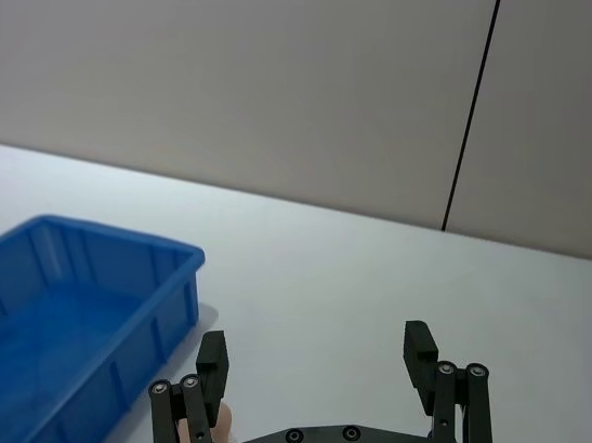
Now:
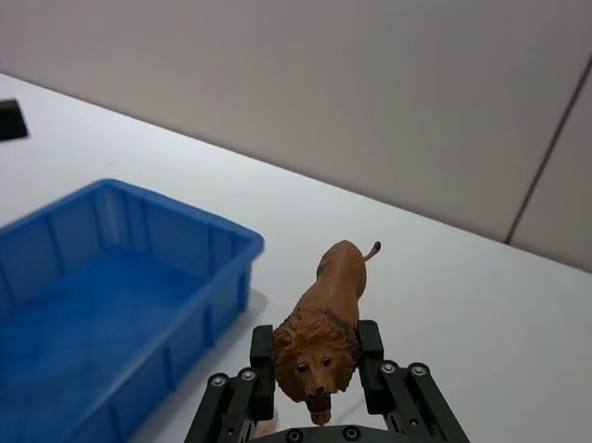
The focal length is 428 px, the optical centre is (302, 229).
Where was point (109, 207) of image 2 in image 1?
[49, 243]
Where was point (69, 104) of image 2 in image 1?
[2, 152]
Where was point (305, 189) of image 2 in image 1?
[248, 205]
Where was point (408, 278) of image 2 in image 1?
[352, 273]
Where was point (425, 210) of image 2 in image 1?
[364, 210]
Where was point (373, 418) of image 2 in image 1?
[328, 405]
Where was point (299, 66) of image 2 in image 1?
[226, 89]
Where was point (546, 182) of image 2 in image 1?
[466, 168]
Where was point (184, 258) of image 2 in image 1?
[130, 283]
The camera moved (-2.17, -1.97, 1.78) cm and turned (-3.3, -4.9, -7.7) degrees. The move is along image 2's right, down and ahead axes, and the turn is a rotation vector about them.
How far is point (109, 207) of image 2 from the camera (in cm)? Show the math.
Same point in image 1: (49, 243)
Lens distortion: small
With the camera's turn undone = (49, 243) rotated by (3.3, 4.9, 7.7) degrees = (98, 188)
Shift in y = 188 - 207 = -19 px
Pixels from centre = 188 - 229 = -41 px
Depth = (focal length · move down - pixels from centre · move ahead) / shift = (428 · (-1.97) - (-41) · 1.78) / (-19) = (-843.16 - (-72.98)) / (-19) = -770.18 / (-19) = 40.5 cm
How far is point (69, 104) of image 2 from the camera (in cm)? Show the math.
Same point in image 1: (2, 152)
Lens distortion: small
With the camera's turn undone = (2, 152) rotated by (3.3, 4.9, 7.7) degrees = (64, 95)
Shift in y = 95 - 104 = -9 px, too small to triangulate
Estimated depth ≈ 72.9 cm
